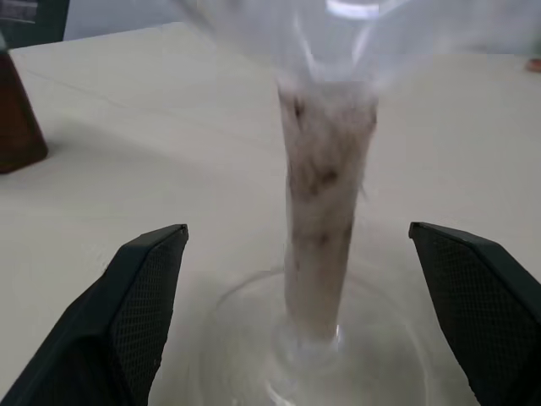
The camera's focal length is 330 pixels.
<question>Find the depth of pixel (x=158, y=255).</question>
<answer>3.0 inches</answer>
<question>Pixel (x=247, y=333) is how far from the camera?</question>
<answer>4.1 inches</answer>
<question>What's the z-distance of pixel (x=352, y=390) from the camera?</question>
<answer>3.7 inches</answer>
